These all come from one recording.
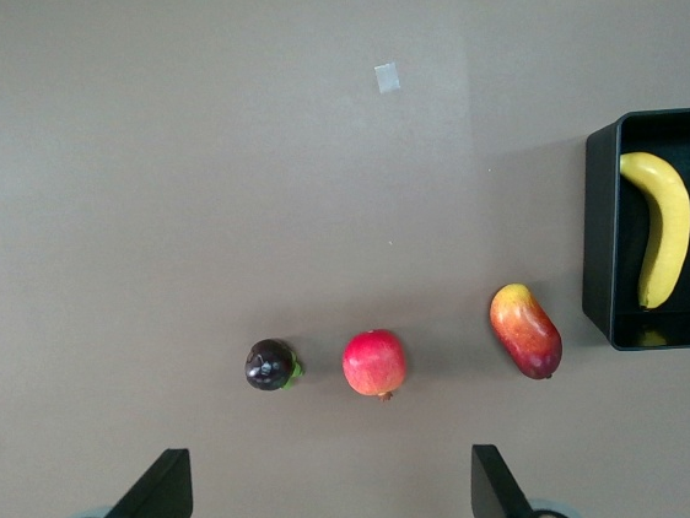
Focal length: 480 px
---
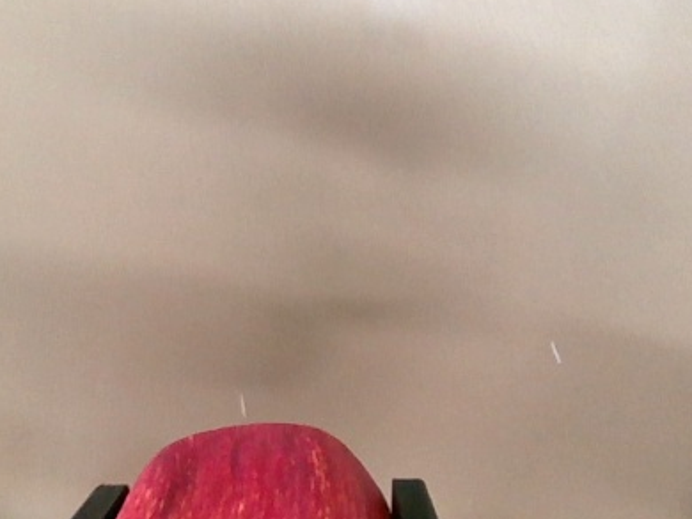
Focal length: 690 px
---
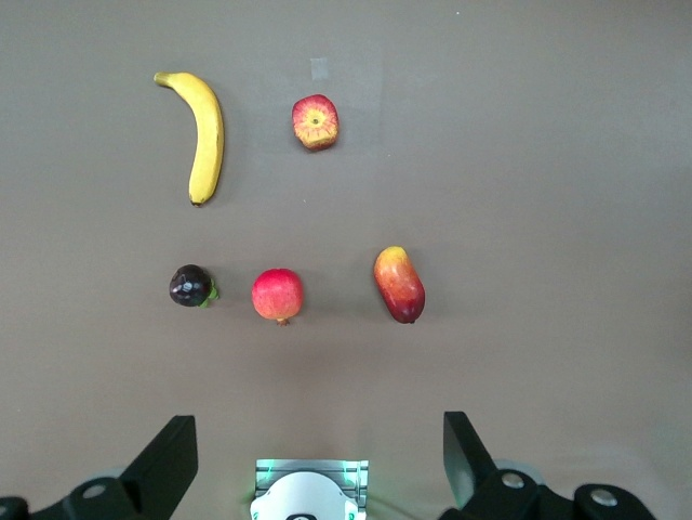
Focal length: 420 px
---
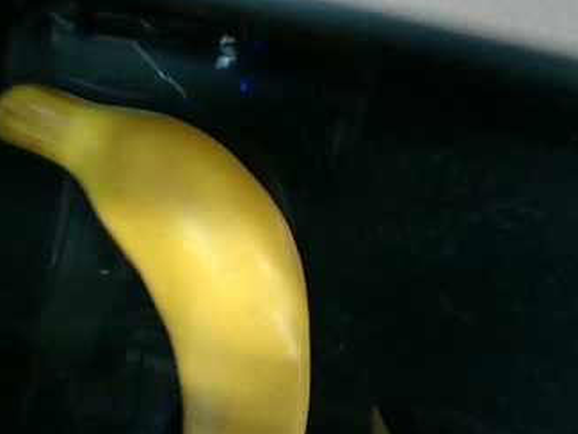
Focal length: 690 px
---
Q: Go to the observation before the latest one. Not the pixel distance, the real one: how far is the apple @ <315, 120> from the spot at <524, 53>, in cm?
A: 33
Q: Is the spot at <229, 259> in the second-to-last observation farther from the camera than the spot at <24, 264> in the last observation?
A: Yes
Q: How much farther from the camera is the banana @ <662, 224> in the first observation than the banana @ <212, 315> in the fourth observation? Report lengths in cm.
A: 35
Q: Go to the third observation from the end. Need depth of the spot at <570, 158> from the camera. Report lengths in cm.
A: 28
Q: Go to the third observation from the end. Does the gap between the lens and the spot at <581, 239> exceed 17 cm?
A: Yes
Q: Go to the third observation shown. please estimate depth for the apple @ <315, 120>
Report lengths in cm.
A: 57
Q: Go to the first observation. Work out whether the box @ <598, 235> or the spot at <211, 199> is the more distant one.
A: spot at <211, 199>
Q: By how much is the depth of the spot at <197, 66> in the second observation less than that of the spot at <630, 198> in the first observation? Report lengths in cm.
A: 28
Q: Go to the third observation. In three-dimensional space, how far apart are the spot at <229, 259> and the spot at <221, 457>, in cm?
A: 36
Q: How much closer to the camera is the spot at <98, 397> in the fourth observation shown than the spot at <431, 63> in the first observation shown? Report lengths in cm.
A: 34
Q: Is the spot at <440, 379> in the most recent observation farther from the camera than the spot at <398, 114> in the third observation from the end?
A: No
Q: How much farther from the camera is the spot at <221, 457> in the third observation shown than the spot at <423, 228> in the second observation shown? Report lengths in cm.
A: 44
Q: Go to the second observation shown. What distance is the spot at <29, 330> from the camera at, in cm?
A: 32
